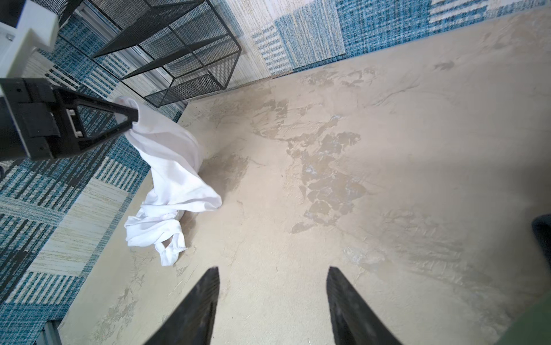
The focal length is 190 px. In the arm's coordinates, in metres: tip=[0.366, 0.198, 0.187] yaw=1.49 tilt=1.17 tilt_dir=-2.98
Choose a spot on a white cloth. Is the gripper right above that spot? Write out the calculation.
White cloth: at (167, 146)
Where the gripper would land: (346, 303)
Error right in the picture ≈ -0.195 m
Error up in the picture ≈ 0.191 m
Picture right, in the arm's axes = (cos(yaw), sin(yaw)) = (cos(1.49), sin(1.49)) = (0.081, 0.997)
Picture up, in the arm's axes = (-sin(yaw), cos(yaw)) = (-0.997, 0.081)
Move = error right × picture right + error up × picture up = -0.195 × (0.081, 0.997) + 0.191 × (-0.997, 0.081) = (-0.206, -0.179) m
New position = tip + move = (0.366, 0.198) + (-0.206, -0.179) = (0.160, 0.019) m
Distance to move = √((-0.206)² + (-0.179)²) = 0.273 m
Lined up (within 0.02 m)? 0.273 ≥ 0.02, so no
